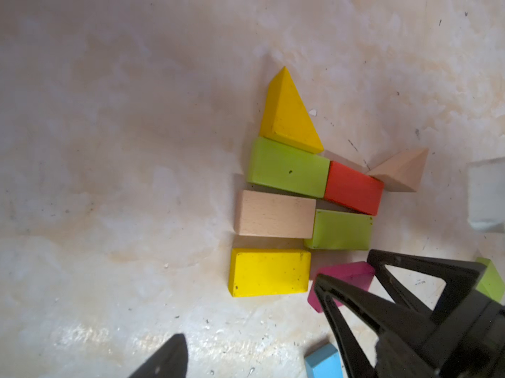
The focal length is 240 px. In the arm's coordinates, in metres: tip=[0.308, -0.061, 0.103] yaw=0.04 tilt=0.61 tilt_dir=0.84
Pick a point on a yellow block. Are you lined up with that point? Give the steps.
Yellow block: pixel (267, 272)
Going straight down, the gripper lands at: (231, 286)
Offset right in the picture: about 0.026 m
Offset up in the picture: about 0.005 m
Picture right, in the arm's axes = (cos(yaw), sin(yaw)) = (cos(0.04), sin(0.04)) = (0.999, 0.040)
Picture up, in the arm's axes = (-sin(yaw), cos(yaw)) = (-0.040, 0.999)
Move = offset right * picture right + offset up * picture up = 0.026 * (0.999, 0.040) + 0.005 * (-0.040, 0.999) = (0.026, 0.006) m
New position = tip + move = (0.308, -0.061) + (0.026, 0.006) = (0.334, -0.055) m
Distance to move = sqrt(0.026^2 + 0.006^2) = 0.027 m
Lined up (within 0.02 m)? 0.027 >= 0.02, so no
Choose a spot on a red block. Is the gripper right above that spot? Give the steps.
Red block: pixel (353, 189)
Going straight down, the gripper lands at: (231, 286)
Offset right in the picture: about 0.102 m
Offset up in the picture: about 0.062 m
Picture right, in the arm's axes = (cos(yaw), sin(yaw)) = (cos(0.04), sin(0.04)) = (0.999, 0.040)
Picture up, in the arm's axes = (-sin(yaw), cos(yaw)) = (-0.040, 0.999)
Move = offset right * picture right + offset up * picture up = 0.102 * (0.999, 0.040) + 0.062 * (-0.040, 0.999) = (0.099, 0.066) m
New position = tip + move = (0.308, -0.061) + (0.099, 0.066) = (0.407, 0.005) m
Distance to move = sqrt(0.099^2 + 0.066^2) = 0.119 m
Lined up (within 0.02 m)? 0.119 >= 0.02, so no
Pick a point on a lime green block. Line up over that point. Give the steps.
Lime green block: pixel (286, 168)
Going straight down, the gripper lands at: (231, 286)
Offset right in the picture: about 0.040 m
Offset up in the picture: about 0.075 m
Picture right, in the arm's axes = (cos(yaw), sin(yaw)) = (cos(0.04), sin(0.04)) = (0.999, 0.040)
Picture up, in the arm's axes = (-sin(yaw), cos(yaw)) = (-0.040, 0.999)
Move = offset right * picture right + offset up * picture up = 0.040 * (0.999, 0.040) + 0.075 * (-0.040, 0.999) = (0.037, 0.077) m
New position = tip + move = (0.308, -0.061) + (0.037, 0.077) = (0.345, 0.016) m
Distance to move = sqrt(0.037^2 + 0.077^2) = 0.085 m
Lined up to begin with (within 0.02 m)? 0.085 >= 0.02, so no
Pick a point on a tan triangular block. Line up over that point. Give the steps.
Tan triangular block: pixel (401, 171)
Going straight down, the gripper lands at: (231, 286)
Offset right in the picture: about 0.139 m
Offset up in the picture: about 0.076 m
Picture right, in the arm's axes = (cos(yaw), sin(yaw)) = (cos(0.04), sin(0.04)) = (0.999, 0.040)
Picture up, in the arm's axes = (-sin(yaw), cos(yaw)) = (-0.040, 0.999)
Move = offset right * picture right + offset up * picture up = 0.139 * (0.999, 0.040) + 0.076 * (-0.040, 0.999) = (0.136, 0.081) m
New position = tip + move = (0.308, -0.061) + (0.136, 0.081) = (0.444, 0.020) m
Distance to move = sqrt(0.136^2 + 0.081^2) = 0.158 m
Lined up to begin with (within 0.02 m)? 0.158 >= 0.02, so no
